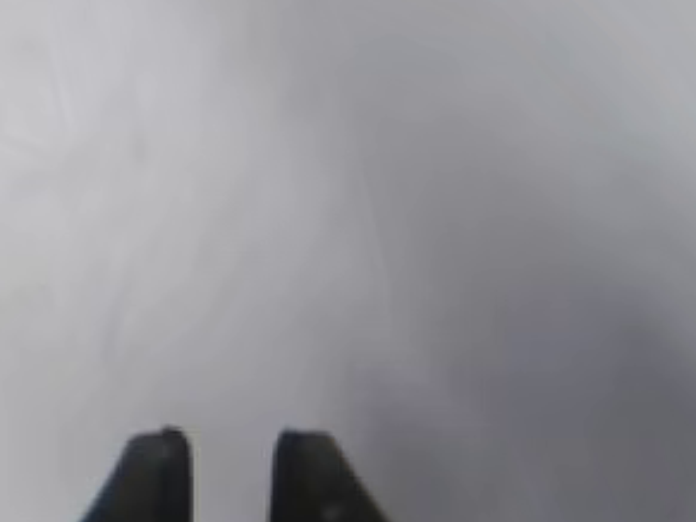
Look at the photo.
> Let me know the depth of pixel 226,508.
~0.197 meters
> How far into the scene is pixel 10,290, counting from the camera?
~0.192 meters
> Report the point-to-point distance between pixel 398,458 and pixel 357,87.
~0.061 meters
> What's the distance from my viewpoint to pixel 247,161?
~0.192 meters
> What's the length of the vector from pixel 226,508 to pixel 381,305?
~0.043 meters
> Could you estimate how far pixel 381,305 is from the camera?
~0.195 meters
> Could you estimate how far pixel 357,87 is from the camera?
~0.192 meters
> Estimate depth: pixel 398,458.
~0.197 meters
